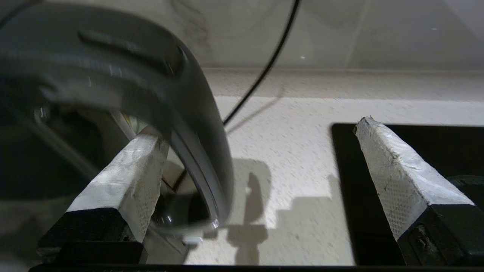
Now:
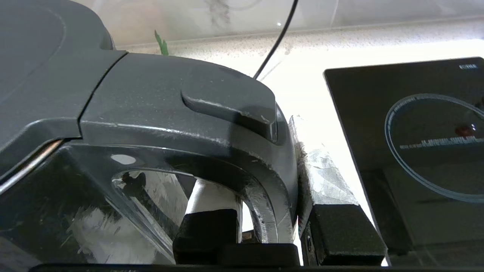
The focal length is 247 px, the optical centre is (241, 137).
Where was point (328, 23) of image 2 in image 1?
[341, 64]
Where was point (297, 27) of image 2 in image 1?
[299, 64]
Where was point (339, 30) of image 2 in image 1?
[356, 73]
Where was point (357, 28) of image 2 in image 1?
[381, 73]
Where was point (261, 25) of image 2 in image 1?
[251, 59]
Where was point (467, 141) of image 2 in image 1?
out of view
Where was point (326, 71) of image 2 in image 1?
[333, 125]
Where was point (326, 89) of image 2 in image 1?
[330, 150]
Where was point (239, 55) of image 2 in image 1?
[223, 92]
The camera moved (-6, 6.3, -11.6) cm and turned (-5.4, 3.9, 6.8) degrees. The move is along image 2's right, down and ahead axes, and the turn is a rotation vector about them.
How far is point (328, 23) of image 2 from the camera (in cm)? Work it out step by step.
Same point in image 1: (341, 64)
Lens distortion: small
Without the rotation = (341, 64) rotated by (5.4, -3.9, -6.8) degrees = (314, 29)
Parallax in x = 314 - 328 = -14 px
Pixels from centre = 314 - 241 = 73 px
Depth = (focal length * move right - pixels from centre * move ahead) / parallax = (247 * (-6) - 73 * (-11.6)) / (-14) = (-1482 - (-846.8)) / (-14) = -635.2 / (-14) = 45.4 cm
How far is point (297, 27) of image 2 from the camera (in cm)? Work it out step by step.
Same point in image 1: (299, 64)
Lens distortion: small
Without the rotation = (299, 64) rotated by (5.4, -3.9, -6.8) degrees = (273, 33)
Parallax in x = 273 - 297 = -24 px
Pixels from centre = 273 - 241 = 32 px
Depth = (focal length * move right - pixels from centre * move ahead) / parallax = (247 * (-6) - 32 * (-11.6)) / (-24) = (-1482 - (-371.2)) / (-24) = -1110.8 / (-24) = 46.3 cm
